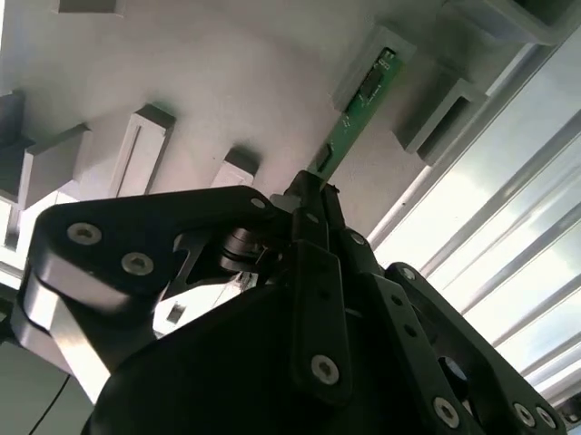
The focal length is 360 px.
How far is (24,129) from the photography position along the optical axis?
0.620 feet

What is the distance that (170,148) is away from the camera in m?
0.185

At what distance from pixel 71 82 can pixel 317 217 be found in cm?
14.1

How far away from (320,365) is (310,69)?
0.134 meters

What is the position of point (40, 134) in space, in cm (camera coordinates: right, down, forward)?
(-13.3, -4.3, 18.9)

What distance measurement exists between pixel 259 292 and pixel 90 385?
0.128 feet

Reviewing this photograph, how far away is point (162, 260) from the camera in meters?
0.078

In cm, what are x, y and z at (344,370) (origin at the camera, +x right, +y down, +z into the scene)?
(1.0, 2.9, 6.7)

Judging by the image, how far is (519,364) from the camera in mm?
256

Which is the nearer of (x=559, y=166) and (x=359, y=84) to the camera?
(x=359, y=84)

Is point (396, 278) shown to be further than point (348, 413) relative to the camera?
Yes

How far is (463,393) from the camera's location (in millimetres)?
93

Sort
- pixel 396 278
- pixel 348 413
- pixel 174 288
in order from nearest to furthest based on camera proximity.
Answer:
pixel 348 413, pixel 174 288, pixel 396 278

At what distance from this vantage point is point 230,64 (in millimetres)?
163

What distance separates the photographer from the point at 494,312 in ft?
0.765

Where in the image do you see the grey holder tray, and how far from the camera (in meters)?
(227,82), 0.167 meters

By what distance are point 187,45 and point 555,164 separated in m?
0.189

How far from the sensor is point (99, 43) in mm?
163
